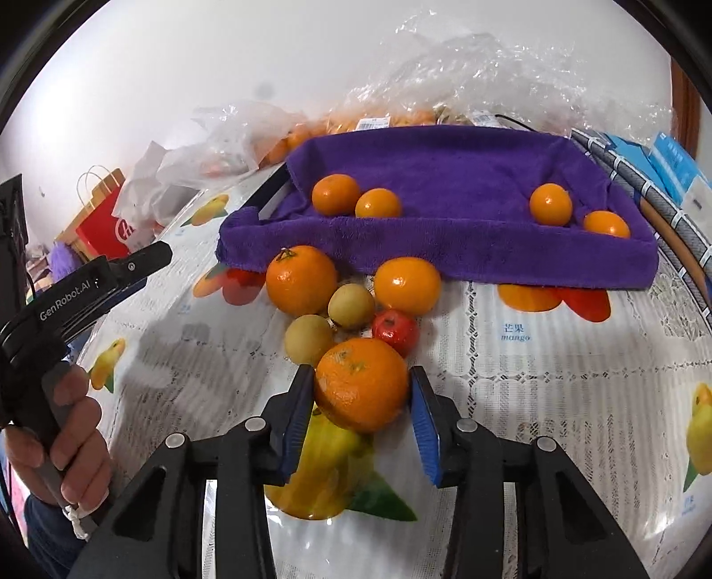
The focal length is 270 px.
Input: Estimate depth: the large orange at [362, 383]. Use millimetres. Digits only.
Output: 97
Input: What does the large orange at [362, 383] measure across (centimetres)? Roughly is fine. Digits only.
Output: 4
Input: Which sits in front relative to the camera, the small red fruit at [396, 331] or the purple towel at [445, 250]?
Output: small red fruit
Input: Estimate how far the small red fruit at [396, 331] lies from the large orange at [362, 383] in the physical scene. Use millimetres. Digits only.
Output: 37
